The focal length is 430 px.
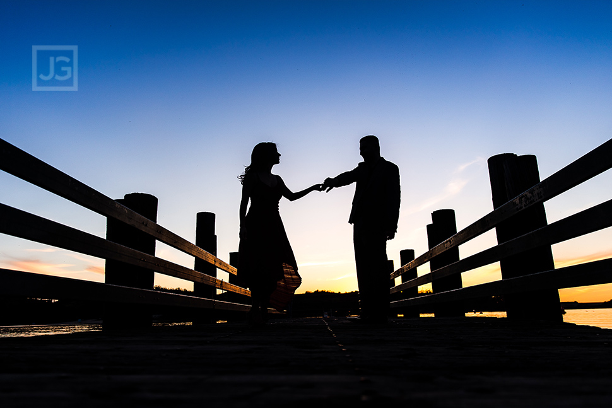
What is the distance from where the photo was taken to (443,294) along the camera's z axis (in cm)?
648

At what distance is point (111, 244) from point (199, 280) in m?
2.85

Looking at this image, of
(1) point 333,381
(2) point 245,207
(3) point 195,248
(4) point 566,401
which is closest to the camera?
(4) point 566,401

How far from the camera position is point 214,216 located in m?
8.33

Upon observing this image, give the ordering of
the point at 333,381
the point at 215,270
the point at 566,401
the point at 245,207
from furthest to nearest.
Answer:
the point at 215,270 → the point at 245,207 → the point at 333,381 → the point at 566,401

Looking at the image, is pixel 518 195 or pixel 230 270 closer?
pixel 518 195

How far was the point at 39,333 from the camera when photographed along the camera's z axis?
370 cm

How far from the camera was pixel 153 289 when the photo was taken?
4418mm

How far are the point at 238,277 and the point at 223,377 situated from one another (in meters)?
3.90

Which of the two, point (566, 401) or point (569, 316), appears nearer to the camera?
point (566, 401)

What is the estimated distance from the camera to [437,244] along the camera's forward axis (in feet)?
23.2

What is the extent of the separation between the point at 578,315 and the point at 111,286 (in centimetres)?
921

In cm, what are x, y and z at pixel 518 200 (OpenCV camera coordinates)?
(194, -3, 388)

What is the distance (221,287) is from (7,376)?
6.61m

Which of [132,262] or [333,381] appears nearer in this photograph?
[333,381]

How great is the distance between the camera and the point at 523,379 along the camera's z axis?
3.44 feet

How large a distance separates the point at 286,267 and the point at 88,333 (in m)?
2.51

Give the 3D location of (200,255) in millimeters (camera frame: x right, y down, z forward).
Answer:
(-1580, 774, 6355)

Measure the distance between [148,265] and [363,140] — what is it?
9.33 feet

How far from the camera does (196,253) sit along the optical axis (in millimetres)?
6117

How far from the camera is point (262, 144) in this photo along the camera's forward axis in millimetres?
4879

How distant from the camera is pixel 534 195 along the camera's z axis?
11.8 feet

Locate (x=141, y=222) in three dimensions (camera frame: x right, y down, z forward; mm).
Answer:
(-1645, 189, 4254)
